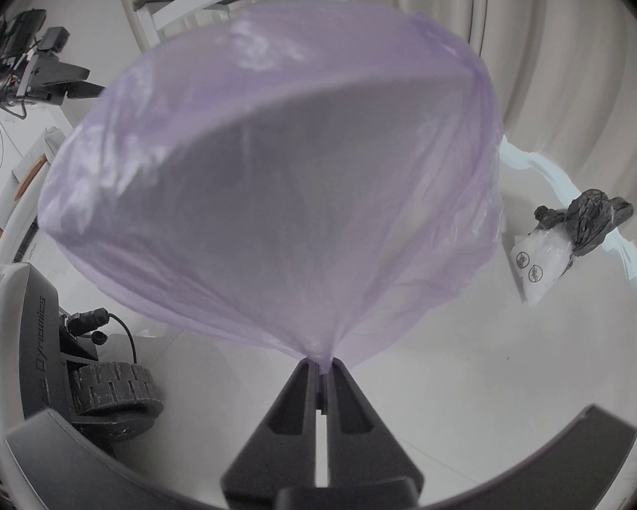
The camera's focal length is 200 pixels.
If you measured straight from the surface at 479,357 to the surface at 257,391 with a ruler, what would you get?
10.9 inches
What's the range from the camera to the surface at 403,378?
7.6 inches
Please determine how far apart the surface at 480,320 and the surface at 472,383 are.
3.2 inches
